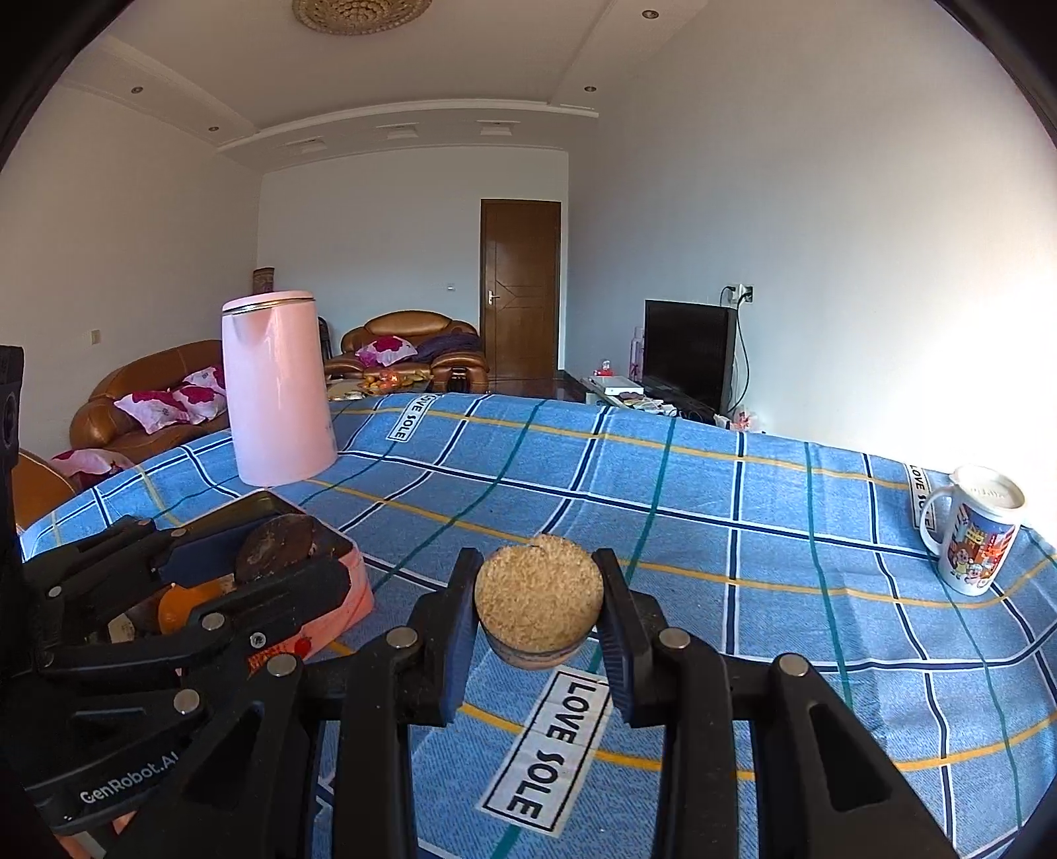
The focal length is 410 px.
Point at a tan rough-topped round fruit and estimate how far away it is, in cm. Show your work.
Position in the image: (539, 592)
Endpoints: (479, 615), (601, 577)
Size in pixels = sqrt((601 - 479)**2 + (615 - 577)**2) = 128 px
True size ~ 3.3 cm
Distance = focal length * true size / size in pixels = 410 * 3.3 / 128 = 10.6 cm
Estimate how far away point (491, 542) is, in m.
0.319
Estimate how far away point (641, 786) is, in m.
0.132
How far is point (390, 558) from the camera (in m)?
0.294
